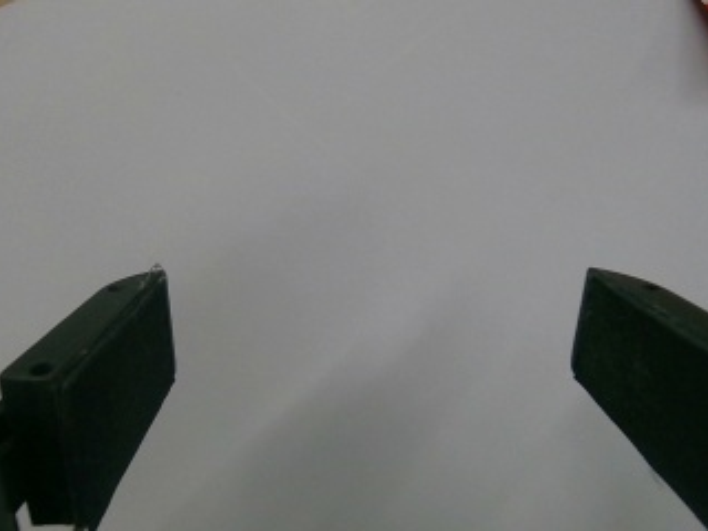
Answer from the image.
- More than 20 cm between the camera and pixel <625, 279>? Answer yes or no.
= No
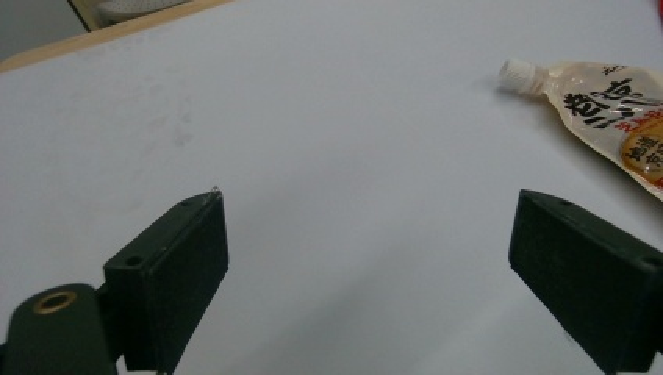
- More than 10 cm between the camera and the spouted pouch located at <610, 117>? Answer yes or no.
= Yes
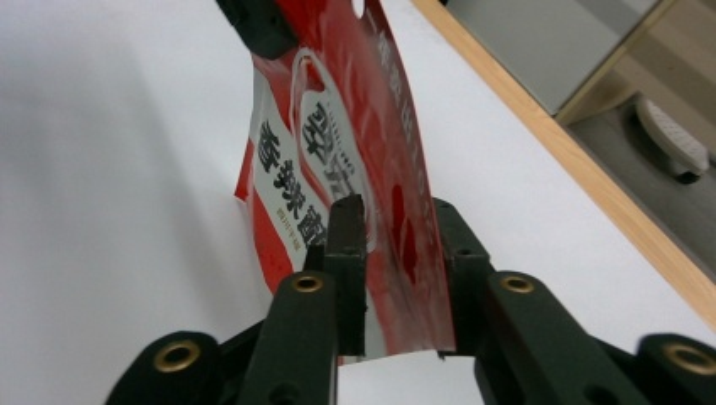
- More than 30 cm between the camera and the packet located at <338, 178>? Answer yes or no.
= No
